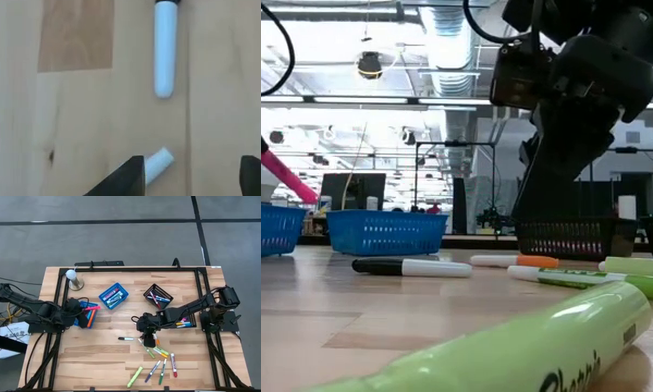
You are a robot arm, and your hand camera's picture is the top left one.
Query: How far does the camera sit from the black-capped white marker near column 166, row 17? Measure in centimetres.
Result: 16
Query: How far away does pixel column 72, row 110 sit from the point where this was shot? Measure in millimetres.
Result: 176
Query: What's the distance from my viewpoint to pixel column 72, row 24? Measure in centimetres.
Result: 19
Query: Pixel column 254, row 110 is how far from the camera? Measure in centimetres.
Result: 15
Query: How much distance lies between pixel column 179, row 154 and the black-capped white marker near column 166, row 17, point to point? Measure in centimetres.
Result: 7
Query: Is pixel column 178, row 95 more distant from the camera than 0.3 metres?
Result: No
